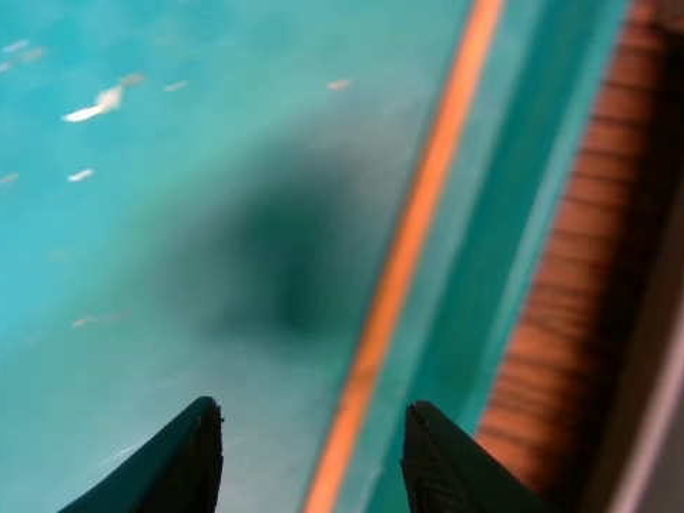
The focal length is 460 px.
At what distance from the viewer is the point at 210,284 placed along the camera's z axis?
0.415 ft

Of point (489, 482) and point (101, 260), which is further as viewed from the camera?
point (101, 260)

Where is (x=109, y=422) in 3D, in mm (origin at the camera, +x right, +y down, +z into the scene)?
(-67, 48, 128)

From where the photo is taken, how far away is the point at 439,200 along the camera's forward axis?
12.9cm

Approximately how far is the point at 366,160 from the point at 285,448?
3.34 inches

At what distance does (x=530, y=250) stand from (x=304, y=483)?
90mm

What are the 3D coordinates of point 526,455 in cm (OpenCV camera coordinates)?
(5.4, 5.9, 14.1)

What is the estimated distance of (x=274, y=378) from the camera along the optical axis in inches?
5.13

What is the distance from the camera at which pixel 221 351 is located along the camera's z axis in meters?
0.129

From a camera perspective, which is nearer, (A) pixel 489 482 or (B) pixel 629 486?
(A) pixel 489 482

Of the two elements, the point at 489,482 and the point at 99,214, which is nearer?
the point at 489,482

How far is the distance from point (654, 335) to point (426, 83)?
0.273 ft

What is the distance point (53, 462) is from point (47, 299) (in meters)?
0.048

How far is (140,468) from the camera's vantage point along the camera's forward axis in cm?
6.3

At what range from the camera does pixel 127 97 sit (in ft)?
0.395

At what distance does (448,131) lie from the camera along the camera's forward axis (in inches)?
4.99

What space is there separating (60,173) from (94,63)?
3.1cm

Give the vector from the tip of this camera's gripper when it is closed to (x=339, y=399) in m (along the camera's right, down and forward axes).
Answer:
(0.006, 0.006, 0.037)

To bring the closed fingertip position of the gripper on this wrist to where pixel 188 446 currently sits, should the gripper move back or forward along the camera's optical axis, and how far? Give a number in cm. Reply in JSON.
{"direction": "back", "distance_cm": 2.3}

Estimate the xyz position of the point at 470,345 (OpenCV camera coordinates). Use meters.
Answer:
(0.033, 0.023, 0.124)

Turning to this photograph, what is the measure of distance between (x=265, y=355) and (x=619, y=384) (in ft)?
0.338

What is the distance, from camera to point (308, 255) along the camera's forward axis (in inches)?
5.04

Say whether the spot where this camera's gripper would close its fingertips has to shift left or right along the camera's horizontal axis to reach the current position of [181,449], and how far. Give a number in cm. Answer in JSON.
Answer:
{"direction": "left", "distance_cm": 1.8}

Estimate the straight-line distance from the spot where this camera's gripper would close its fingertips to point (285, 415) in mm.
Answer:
40

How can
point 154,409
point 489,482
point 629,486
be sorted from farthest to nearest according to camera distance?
point 154,409 > point 629,486 > point 489,482

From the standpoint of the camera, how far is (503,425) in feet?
0.456

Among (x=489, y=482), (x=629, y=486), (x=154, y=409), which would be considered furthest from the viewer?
(x=154, y=409)
